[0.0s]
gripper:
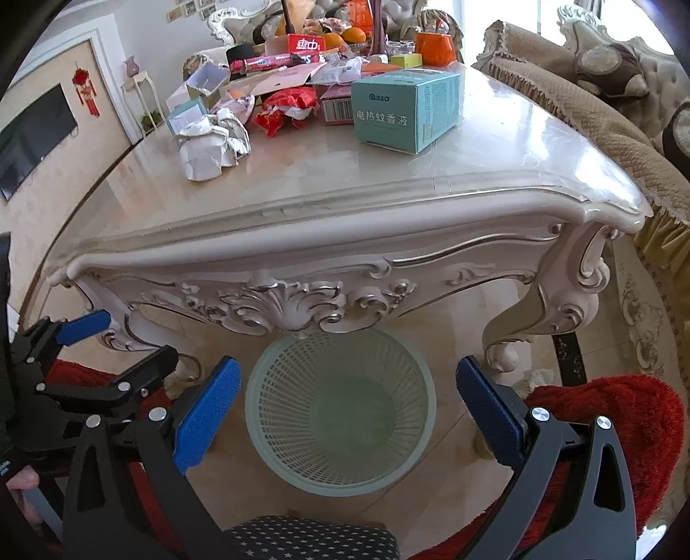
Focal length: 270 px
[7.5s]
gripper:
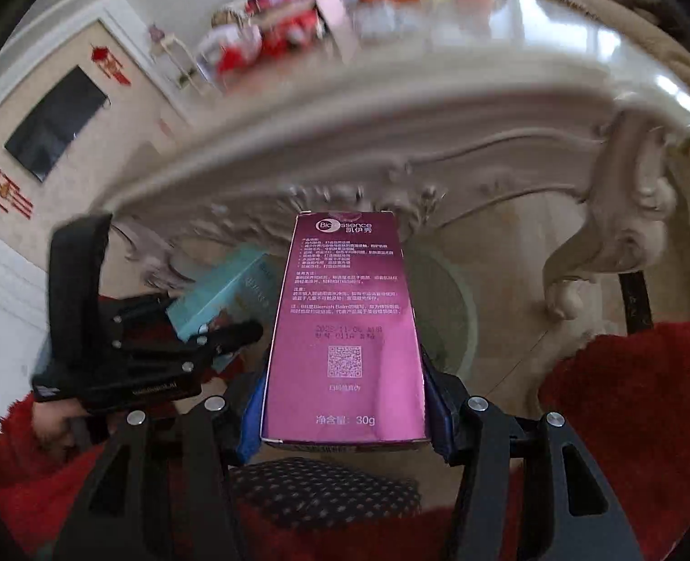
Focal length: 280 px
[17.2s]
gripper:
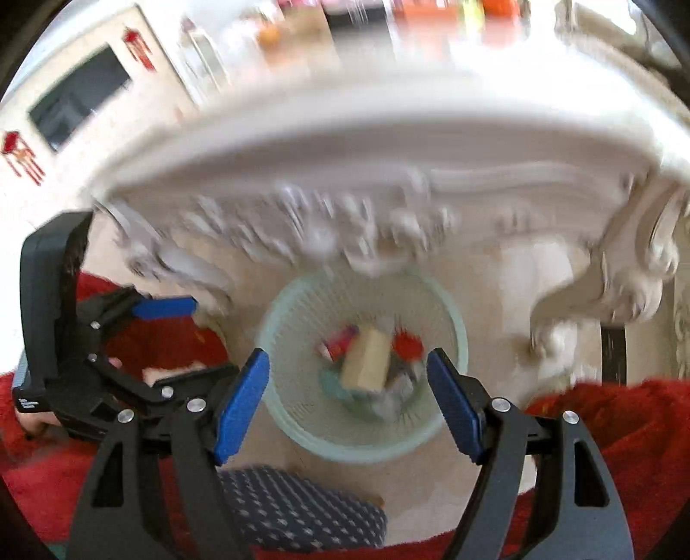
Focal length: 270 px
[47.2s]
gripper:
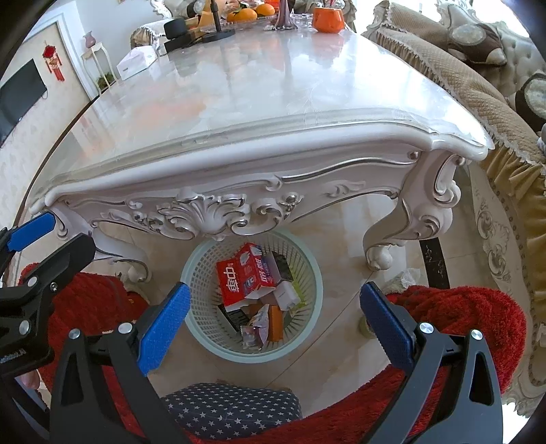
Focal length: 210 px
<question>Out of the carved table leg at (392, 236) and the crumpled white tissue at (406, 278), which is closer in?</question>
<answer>the carved table leg</answer>
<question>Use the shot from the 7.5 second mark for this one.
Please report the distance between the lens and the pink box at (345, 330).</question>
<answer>approximately 10.4 cm</answer>
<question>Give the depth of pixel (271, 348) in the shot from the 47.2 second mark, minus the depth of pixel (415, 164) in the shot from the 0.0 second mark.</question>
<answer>17.1 cm</answer>
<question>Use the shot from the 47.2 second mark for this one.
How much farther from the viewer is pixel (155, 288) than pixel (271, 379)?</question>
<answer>approximately 13.6 cm</answer>
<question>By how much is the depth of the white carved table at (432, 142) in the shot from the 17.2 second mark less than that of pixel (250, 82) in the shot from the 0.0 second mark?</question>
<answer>13.2 cm</answer>
